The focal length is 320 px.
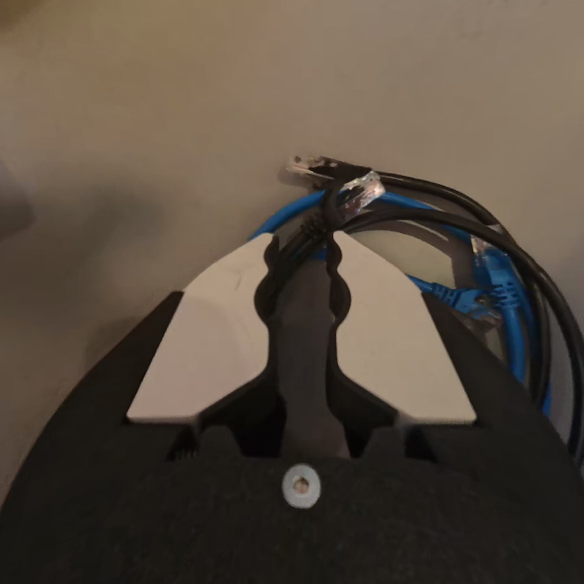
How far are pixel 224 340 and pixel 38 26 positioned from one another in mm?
212

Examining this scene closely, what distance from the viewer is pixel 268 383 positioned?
7.3 centimetres

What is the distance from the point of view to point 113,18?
16.6 centimetres

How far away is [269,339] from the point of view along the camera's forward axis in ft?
0.264

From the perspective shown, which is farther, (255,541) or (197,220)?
(197,220)

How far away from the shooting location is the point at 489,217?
152 mm

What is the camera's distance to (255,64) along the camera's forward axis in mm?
164

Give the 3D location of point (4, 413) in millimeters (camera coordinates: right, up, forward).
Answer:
(-133, -55, 163)

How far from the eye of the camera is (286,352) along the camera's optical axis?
16.2 centimetres

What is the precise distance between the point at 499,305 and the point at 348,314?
3.96 inches

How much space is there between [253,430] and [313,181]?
0.409 ft

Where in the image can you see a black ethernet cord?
[463,205]

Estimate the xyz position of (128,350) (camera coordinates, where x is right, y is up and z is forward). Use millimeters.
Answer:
(-38, -13, 79)

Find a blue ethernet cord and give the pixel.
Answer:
(509,314)

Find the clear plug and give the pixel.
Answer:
(360, 196)

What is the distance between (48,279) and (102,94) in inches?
3.89

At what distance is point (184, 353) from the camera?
7.8cm

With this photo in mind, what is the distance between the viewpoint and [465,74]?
0.161m

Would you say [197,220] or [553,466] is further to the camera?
[197,220]
